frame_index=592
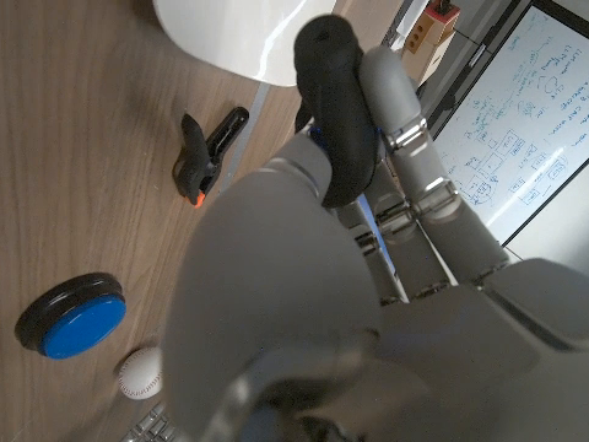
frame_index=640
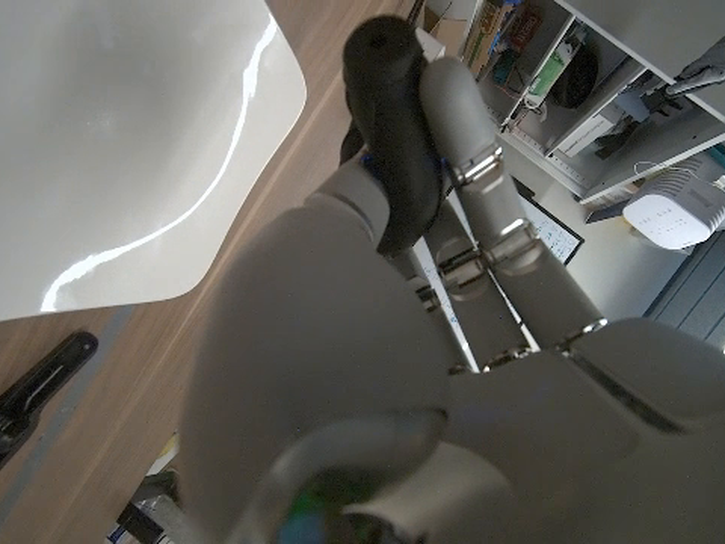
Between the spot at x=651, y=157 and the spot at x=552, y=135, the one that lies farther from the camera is the spot at x=552, y=135.
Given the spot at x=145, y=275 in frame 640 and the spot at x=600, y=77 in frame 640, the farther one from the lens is the spot at x=600, y=77 in frame 640.
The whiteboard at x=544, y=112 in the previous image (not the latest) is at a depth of 146 cm.
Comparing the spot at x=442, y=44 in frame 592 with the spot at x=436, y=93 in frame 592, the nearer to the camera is the spot at x=442, y=44 in frame 592.
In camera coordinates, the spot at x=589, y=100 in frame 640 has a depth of 166 cm.
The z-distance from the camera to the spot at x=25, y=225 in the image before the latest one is 23 cm.
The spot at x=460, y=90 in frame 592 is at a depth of 165 cm.
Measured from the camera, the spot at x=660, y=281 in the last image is 203 cm away.
